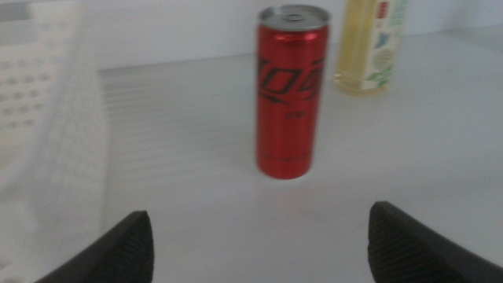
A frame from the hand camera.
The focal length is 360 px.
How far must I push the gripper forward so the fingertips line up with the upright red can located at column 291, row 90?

approximately 16.7 cm

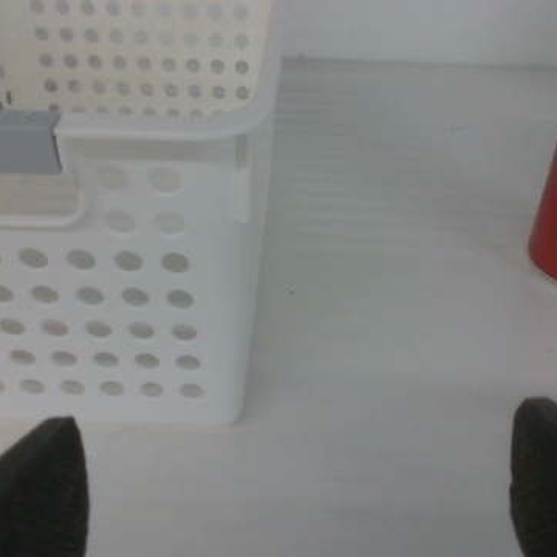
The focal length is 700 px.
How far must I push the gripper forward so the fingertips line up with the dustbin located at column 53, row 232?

approximately 10.1 cm

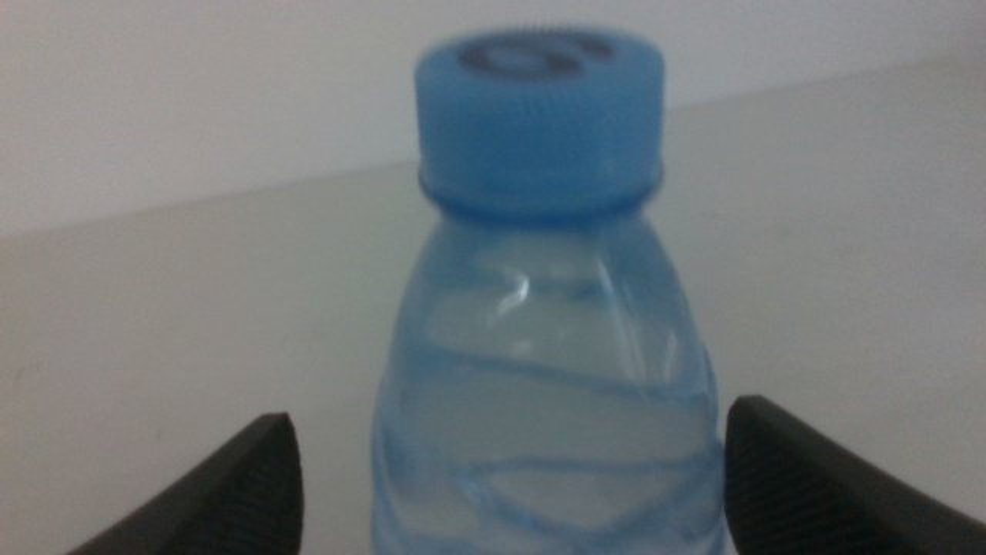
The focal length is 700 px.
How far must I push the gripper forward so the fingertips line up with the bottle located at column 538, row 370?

approximately 15.4 cm

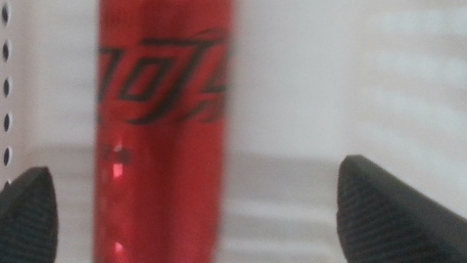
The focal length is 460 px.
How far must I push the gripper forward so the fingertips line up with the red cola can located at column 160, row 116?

approximately 6.6 cm

